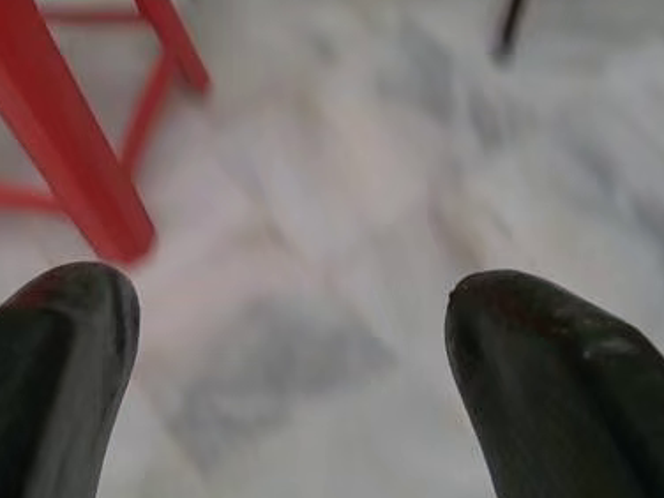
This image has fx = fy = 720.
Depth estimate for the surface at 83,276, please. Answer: 0.090 metres
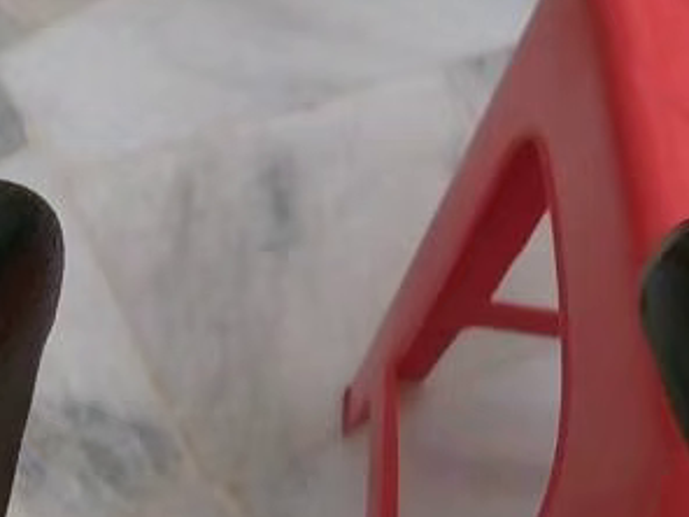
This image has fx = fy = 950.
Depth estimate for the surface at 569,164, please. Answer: 0.293 metres
